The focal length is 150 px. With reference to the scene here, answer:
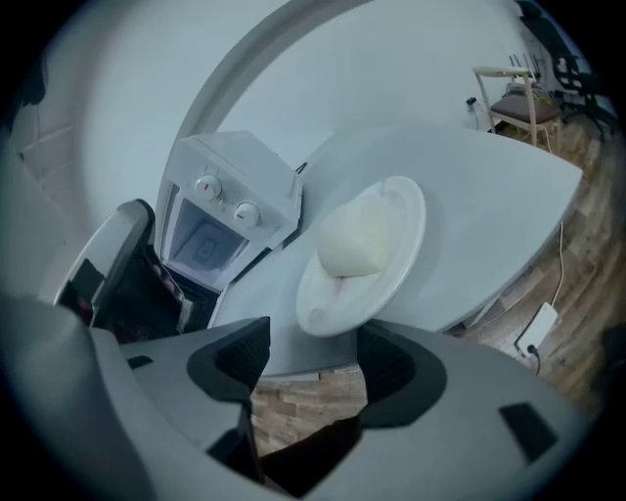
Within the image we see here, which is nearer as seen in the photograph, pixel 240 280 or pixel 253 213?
pixel 253 213

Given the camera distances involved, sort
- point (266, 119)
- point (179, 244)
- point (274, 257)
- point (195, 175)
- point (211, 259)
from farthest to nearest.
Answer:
point (266, 119) → point (211, 259) → point (179, 244) → point (274, 257) → point (195, 175)

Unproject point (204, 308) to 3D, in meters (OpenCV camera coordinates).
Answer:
(-0.349, 0.192, 0.389)

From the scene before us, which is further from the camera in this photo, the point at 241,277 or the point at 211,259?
the point at 211,259

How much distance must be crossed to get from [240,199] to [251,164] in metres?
0.082

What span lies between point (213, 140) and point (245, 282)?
12.49 inches

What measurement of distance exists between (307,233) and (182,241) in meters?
0.462

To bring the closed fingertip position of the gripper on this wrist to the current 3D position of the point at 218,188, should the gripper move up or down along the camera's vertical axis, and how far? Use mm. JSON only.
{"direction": "up", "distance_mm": 142}

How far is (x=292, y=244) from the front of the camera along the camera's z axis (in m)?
0.276

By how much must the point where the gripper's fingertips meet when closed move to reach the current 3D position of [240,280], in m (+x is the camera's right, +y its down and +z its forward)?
(-0.207, 0.038, 0.289)

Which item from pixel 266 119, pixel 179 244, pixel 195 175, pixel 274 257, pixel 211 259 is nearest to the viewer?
pixel 195 175

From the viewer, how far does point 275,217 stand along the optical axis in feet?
0.769

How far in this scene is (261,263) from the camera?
1.112ft

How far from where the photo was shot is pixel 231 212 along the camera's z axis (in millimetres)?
221

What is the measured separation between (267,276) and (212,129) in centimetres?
96.4

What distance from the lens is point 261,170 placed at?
252 mm

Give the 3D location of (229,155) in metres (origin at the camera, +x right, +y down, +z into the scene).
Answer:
(-0.138, -0.153, 0.196)

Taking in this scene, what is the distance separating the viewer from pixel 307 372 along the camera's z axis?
113mm

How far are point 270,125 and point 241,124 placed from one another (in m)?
0.171

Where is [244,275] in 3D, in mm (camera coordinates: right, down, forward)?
(-199, 76, 393)

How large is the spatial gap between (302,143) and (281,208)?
29.08 inches

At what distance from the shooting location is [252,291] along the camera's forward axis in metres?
0.295

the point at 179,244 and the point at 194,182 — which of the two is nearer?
the point at 194,182

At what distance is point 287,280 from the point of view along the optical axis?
0.224m

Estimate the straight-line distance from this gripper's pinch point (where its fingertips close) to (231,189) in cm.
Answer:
20.5

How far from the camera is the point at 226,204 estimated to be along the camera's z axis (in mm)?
211
